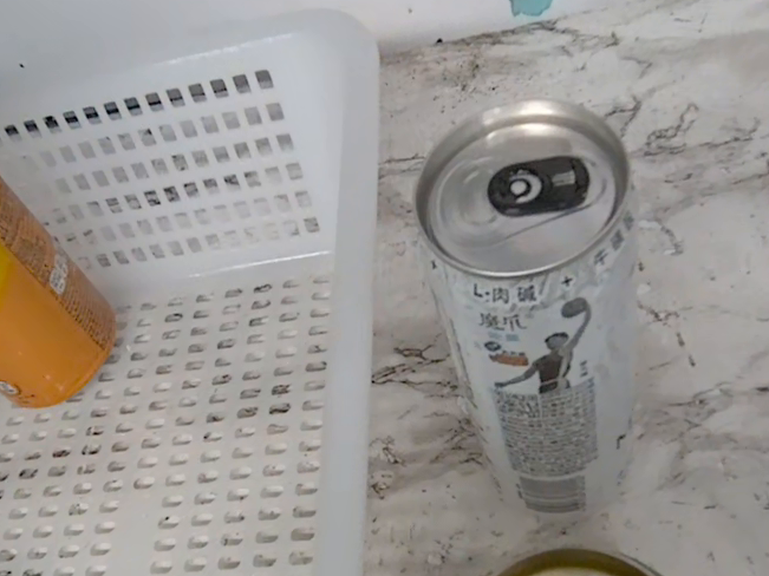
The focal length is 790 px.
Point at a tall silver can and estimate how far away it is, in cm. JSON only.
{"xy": [527, 183], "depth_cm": 19.9}
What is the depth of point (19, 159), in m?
0.371
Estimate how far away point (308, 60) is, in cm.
32.6
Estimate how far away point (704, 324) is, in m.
0.329
